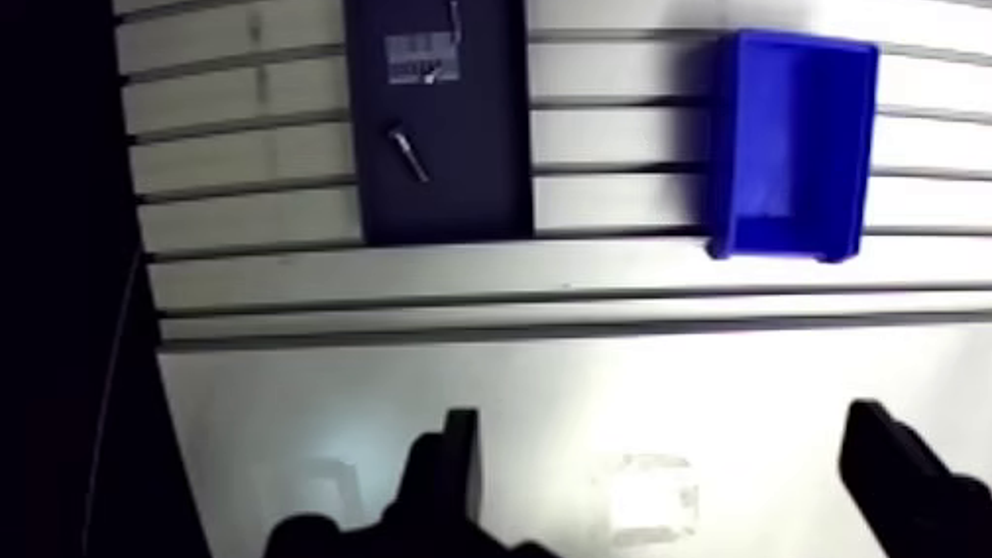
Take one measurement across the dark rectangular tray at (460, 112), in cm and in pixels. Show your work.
Actual span ≈ 12.7 cm
Edges: (352, 103), (527, 96)
Span in the image = sqrt((527 - 352)^2 + (103 - 96)^2) = 175 px
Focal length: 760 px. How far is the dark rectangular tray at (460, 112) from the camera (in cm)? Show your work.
Depth = focal length * actual span / span in the image = 760 * 12.7 / 175 = 55.2 cm
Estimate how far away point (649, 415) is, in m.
0.614
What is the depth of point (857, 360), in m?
0.600
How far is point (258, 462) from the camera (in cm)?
62.4
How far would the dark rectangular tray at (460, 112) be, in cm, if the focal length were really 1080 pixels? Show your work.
Depth = focal length * actual span / span in the image = 1080 * 12.7 / 175 = 78.4 cm
